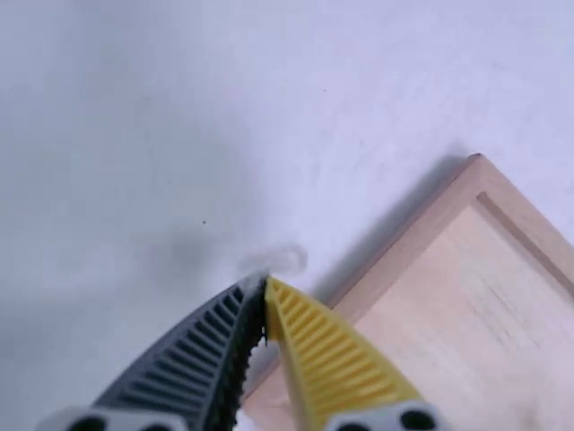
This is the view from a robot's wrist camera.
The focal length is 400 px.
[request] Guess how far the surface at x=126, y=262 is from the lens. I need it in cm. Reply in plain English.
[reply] I'd say 14.0 centimetres.
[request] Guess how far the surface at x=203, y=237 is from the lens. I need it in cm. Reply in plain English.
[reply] I'd say 14.2 centimetres.
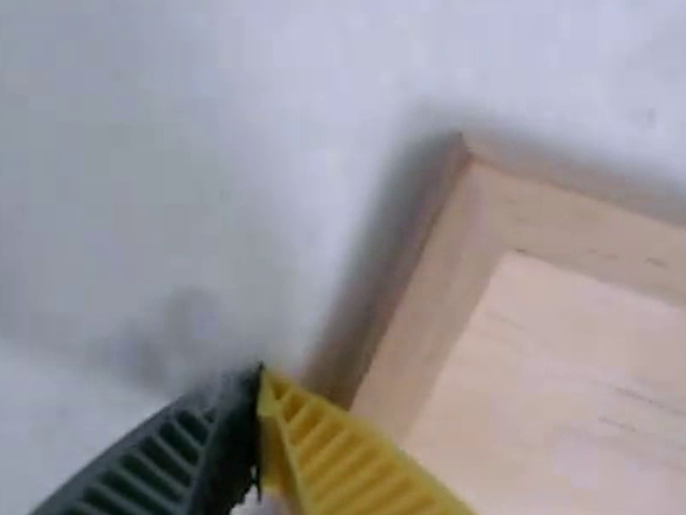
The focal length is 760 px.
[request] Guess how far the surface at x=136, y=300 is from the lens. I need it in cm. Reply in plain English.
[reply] I'd say 10.1 centimetres.
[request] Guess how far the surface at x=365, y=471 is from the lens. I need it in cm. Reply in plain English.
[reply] I'd say 10.0 centimetres.
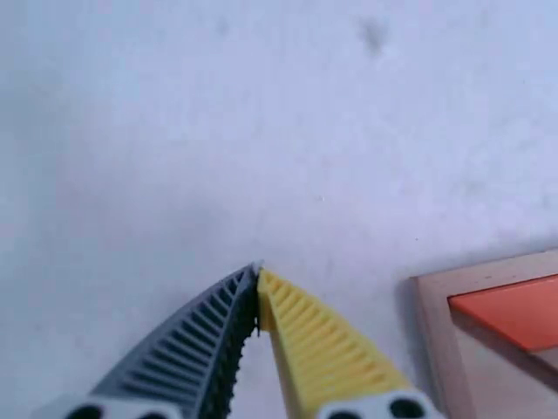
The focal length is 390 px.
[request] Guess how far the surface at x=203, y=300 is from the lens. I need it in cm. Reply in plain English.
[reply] I'd say 10.8 centimetres.
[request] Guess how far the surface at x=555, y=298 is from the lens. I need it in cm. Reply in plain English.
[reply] I'd say 14.9 centimetres.
